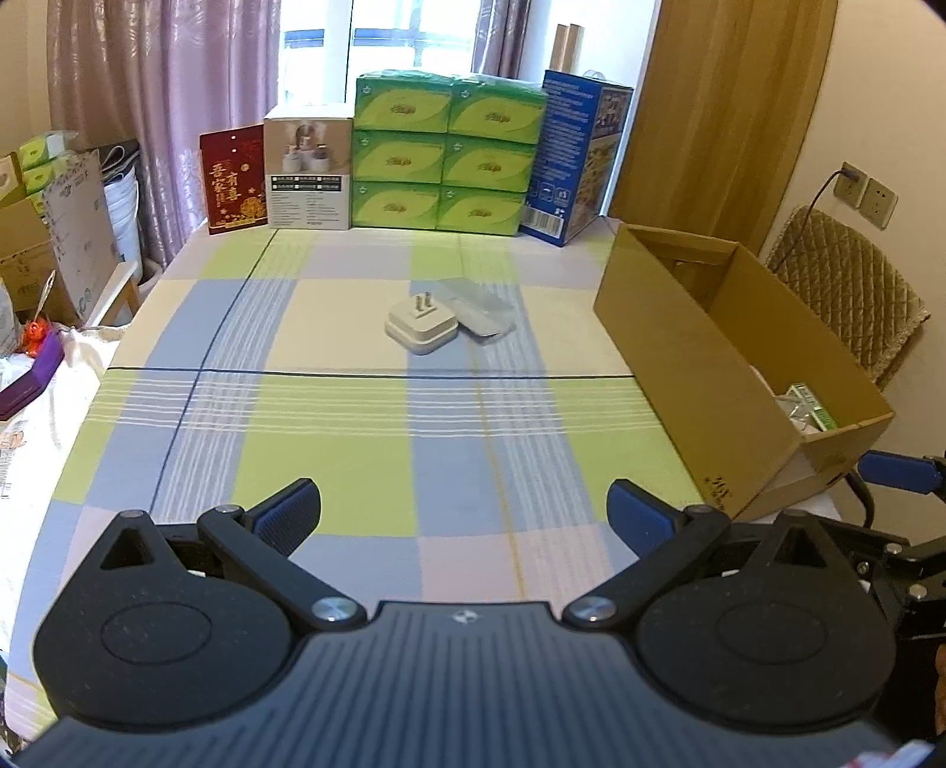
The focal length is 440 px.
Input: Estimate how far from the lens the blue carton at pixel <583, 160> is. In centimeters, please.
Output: 58.6 cm
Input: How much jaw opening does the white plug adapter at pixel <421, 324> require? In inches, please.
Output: 2.7 in
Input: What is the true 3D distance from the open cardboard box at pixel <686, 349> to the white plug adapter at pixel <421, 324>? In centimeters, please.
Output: 26.5 cm
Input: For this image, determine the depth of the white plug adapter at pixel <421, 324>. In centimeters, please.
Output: 45.2 cm
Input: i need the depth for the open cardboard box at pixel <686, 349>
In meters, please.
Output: 0.381 m
